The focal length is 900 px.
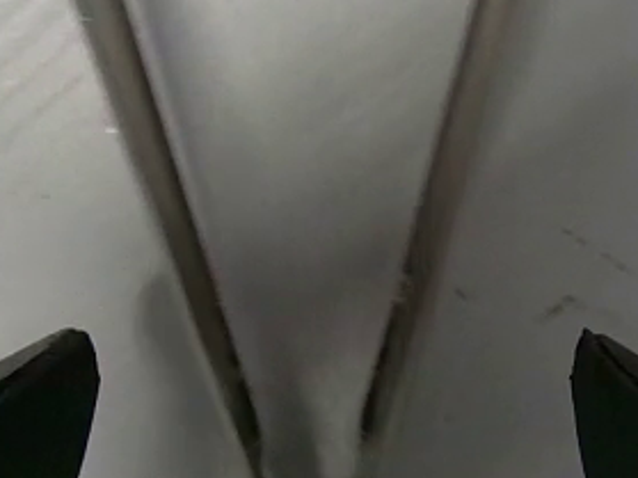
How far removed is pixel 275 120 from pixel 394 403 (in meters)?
0.06

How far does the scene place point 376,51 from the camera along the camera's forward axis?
0.15m

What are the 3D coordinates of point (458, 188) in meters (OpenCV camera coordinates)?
(0.025, -0.009, 0.157)

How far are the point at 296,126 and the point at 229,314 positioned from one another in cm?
3.7

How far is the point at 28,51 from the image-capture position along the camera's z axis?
0.15 metres

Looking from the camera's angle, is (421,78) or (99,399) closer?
(421,78)

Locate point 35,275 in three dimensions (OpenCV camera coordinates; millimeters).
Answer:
(-51, 7, 165)

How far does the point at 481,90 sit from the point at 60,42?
2.78 inches

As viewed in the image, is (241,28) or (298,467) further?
(298,467)

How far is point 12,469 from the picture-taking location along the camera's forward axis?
4.64 inches

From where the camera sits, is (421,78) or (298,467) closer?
(421,78)

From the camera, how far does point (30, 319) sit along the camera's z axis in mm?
168

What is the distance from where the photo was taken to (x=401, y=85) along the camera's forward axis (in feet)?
0.50

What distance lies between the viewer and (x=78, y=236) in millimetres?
163

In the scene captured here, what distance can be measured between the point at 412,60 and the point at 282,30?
0.02 meters

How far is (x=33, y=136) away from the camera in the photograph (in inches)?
6.18

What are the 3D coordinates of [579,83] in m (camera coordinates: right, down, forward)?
(0.044, -0.026, 0.150)

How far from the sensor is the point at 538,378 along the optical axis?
0.552 feet

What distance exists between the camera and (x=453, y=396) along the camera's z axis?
0.17 metres

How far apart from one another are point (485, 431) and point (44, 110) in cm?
10.0

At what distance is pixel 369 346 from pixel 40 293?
2.41 inches
